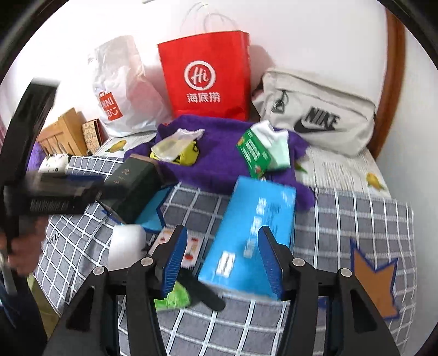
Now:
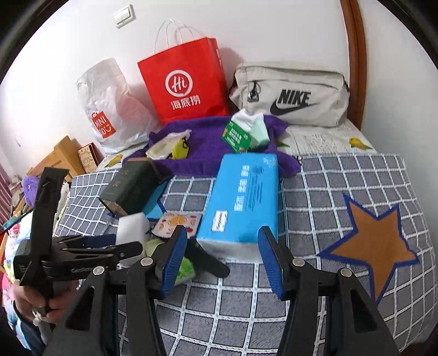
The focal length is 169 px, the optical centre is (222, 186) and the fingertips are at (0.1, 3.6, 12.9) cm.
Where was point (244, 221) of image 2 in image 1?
[252, 269]
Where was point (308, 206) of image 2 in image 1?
[315, 248]
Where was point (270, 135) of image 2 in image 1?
[291, 158]
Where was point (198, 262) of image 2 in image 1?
[195, 293]
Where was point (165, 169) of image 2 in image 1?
[170, 174]
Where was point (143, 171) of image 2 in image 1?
[145, 175]
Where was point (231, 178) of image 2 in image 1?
[244, 212]
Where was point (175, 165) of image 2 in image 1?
[181, 172]
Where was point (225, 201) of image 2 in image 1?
[234, 240]
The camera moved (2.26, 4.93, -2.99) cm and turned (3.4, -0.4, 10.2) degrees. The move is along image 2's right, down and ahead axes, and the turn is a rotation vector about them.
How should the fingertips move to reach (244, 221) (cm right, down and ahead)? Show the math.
Match in image 1: (252, 269)
Lens distortion: too large to triangulate
Depth ≈ 18.0 cm
Right of the camera = (x - centre x) * depth / focal length = (244 - 222) * 18.0 / 169 = 2.3 cm
Down from the camera = (y - centre y) * depth / focal length = (221 - 186) * 18.0 / 169 = 3.7 cm
Offset = (right, down, depth) - fingertips = (2.3, 3.7, 18.0) - (0.1, 3.6, 12.9) = (2.2, 0.1, 5.1) cm
Between the fingers? no
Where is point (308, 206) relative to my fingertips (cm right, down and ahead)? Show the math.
Match in image 1: (315, 248)
Lens distortion: too large to triangulate
Depth ≈ 23.6 cm
Right of the camera ≈ 13.3 cm
Down from the camera ≈ 3.1 cm
Offset = (right, down, depth) - fingertips = (13.3, 3.1, 23.6) - (0.1, 3.6, 12.9) = (13.2, -0.5, 10.7) cm
Between the fingers? no
